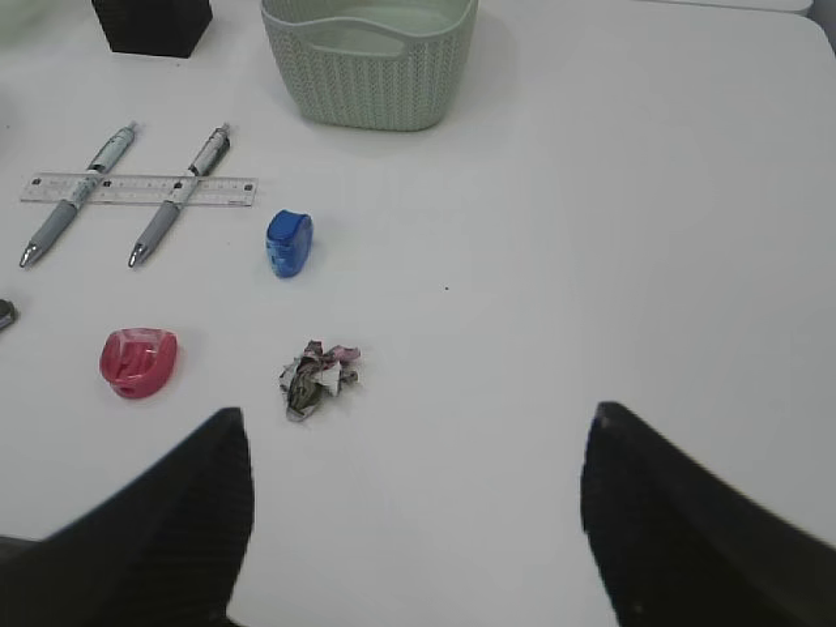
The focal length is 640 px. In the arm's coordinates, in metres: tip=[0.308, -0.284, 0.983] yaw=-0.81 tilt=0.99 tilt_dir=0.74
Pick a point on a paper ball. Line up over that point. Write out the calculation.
Paper ball: at (315, 376)
Spot straight below the gripper: (397, 589)
Gap right in the picture ≈ -0.045 m
Gap up in the picture ≈ 0.106 m
Picture right, in the arm's axes = (cos(yaw), sin(yaw)) = (cos(-0.81), sin(-0.81)) = (0.689, -0.724)
Picture up, in the arm's axes = (-sin(yaw), cos(yaw)) = (0.724, 0.689)
Move = gap right × picture right + gap up × picture up = -0.045 × (0.689, -0.724) + 0.106 × (0.724, 0.689) = (0.046, 0.106) m
Goal = tip + move = (0.308, -0.284) + (0.046, 0.106) = (0.354, -0.178) m
Length of the move = √(0.046² + 0.106²) = 0.116 m
Lined up to begin with (within 0.02 m)? 0.116 ≥ 0.02, so no
